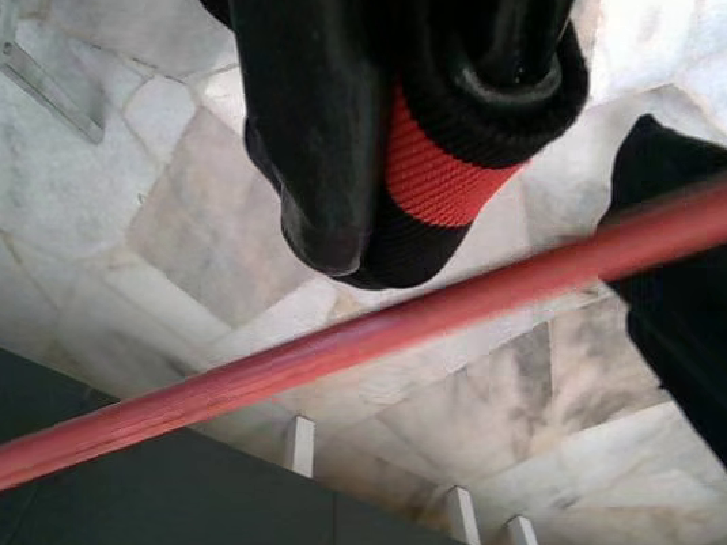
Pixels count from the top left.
What distance is point 7,154 from the camera at (millimeters)? Looking through the camera, point 7,154 is about 896 mm away.
What distance is point 321,404 from the camera at (millimeters)? Looking through the camera, point 321,404 is about 976 mm away.
What distance is point 544,129 from the camera at (millimeters)? Looking through the camera, point 544,129 is about 58 mm away.
